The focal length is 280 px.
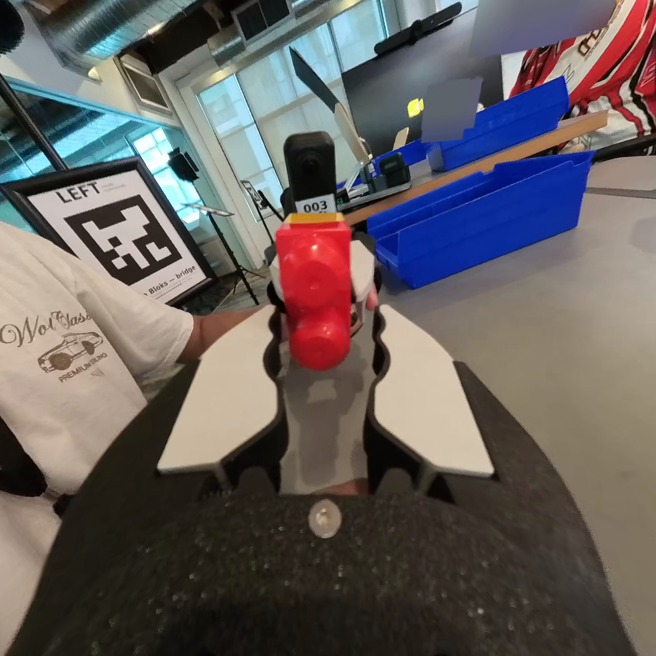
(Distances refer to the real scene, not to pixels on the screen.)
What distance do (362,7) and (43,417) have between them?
5708mm

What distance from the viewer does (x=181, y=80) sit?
4.01 metres

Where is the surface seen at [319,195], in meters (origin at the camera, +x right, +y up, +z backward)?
(-0.008, 0.129, -0.269)

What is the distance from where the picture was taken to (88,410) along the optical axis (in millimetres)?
312

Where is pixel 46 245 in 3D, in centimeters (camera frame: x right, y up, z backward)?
(-37.6, 11.1, -36.8)

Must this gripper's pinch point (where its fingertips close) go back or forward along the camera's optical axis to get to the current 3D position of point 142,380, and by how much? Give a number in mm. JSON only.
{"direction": "forward", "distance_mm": 308}

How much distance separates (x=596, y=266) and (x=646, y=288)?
0.224 ft

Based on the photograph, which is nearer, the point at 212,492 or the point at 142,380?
the point at 212,492

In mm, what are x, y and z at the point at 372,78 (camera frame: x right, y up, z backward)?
(505, 2850, -3139)

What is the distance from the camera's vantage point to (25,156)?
3.29m

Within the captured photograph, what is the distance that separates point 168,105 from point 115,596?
5600 mm

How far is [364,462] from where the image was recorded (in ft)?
0.73

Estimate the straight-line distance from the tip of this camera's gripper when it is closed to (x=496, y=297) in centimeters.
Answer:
29.9

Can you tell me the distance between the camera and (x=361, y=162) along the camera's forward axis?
1.18m

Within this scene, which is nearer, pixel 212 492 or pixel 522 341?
pixel 212 492

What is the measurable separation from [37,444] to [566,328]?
521 millimetres

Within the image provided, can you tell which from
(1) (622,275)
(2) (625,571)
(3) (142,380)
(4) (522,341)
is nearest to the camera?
(2) (625,571)

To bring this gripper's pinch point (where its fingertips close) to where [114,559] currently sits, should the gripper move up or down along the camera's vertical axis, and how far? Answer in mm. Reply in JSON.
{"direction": "down", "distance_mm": 49}

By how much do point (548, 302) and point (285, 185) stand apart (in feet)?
17.16

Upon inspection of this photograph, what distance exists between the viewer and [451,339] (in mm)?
312

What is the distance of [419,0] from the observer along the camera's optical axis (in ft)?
11.57

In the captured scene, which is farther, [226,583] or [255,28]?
[255,28]

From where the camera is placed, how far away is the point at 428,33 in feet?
9.63

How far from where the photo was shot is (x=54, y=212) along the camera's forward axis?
1.615 ft

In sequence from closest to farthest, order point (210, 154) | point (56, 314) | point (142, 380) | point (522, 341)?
point (522, 341) < point (56, 314) < point (142, 380) < point (210, 154)

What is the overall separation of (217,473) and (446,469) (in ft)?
0.17

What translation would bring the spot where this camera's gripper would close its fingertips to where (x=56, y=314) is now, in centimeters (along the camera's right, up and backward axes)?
(-32.0, 0.6, -18.2)
